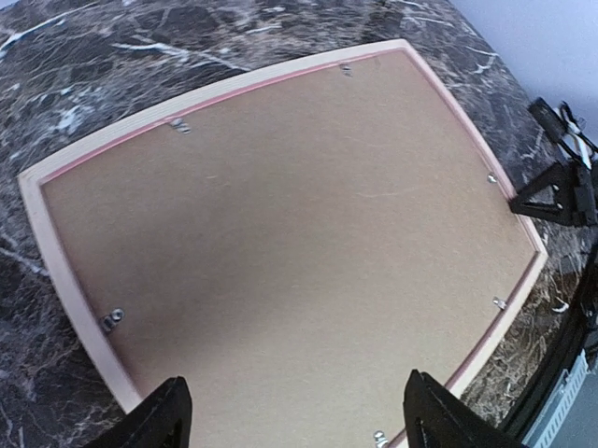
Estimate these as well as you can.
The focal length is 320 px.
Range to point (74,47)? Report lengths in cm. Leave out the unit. 23.1
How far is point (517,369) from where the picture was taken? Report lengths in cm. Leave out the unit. 27.1
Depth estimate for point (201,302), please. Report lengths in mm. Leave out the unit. 197
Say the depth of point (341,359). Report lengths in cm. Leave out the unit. 21.2
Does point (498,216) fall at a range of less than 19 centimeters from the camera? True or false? false
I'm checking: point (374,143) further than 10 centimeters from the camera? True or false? true
